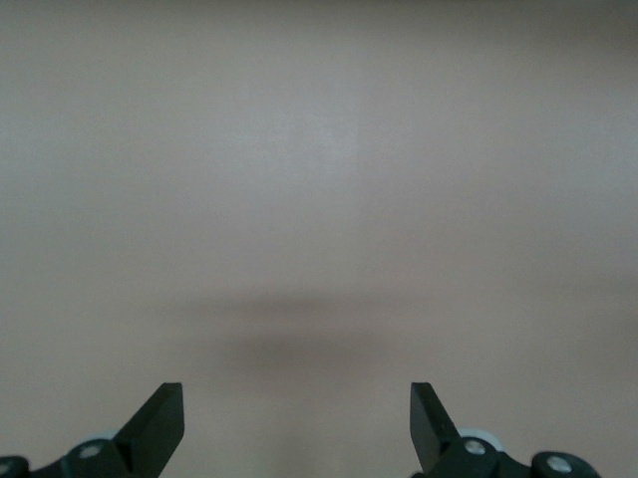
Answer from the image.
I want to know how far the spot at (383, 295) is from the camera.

Somewhere near 62.4 cm.

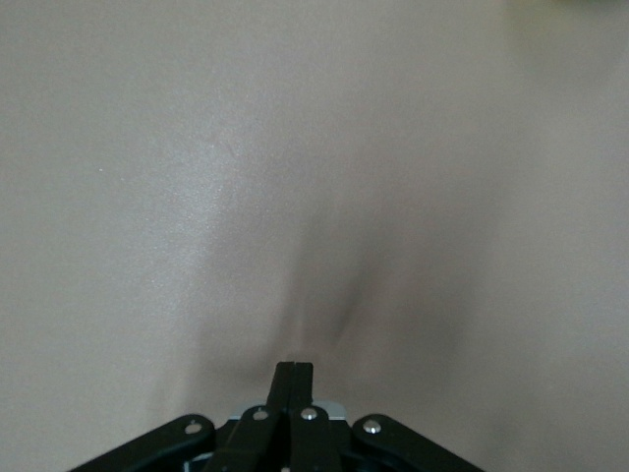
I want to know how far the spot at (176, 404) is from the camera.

Somewhere near 14.6 cm.

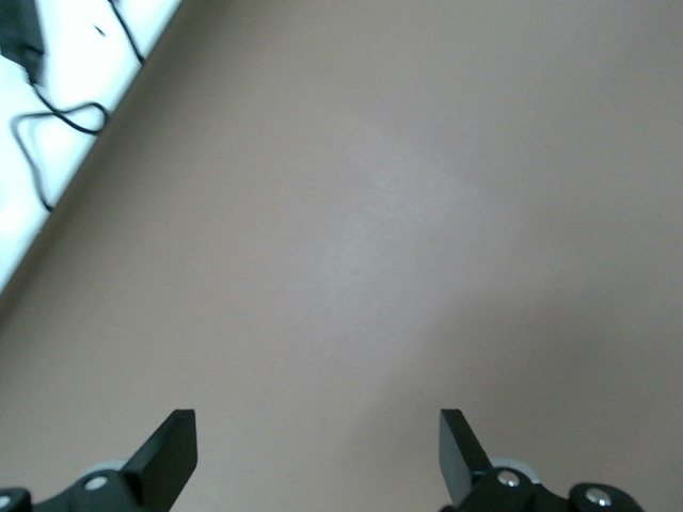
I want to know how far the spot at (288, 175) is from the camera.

Somewhere near 39.7 cm.

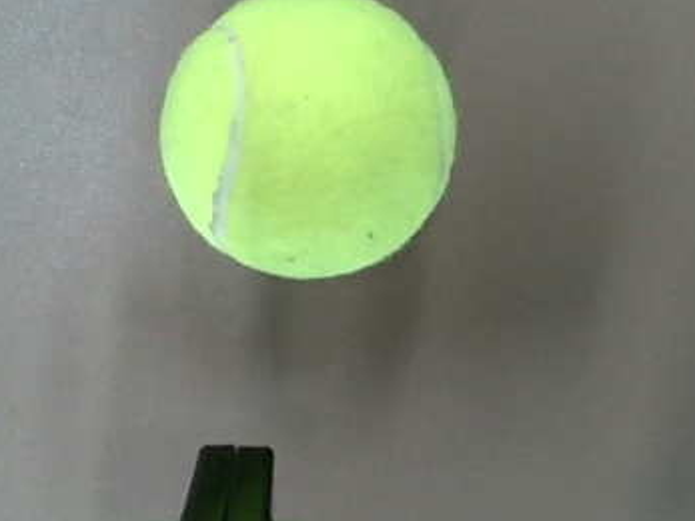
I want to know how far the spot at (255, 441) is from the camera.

Somewhere near 20.9 cm.

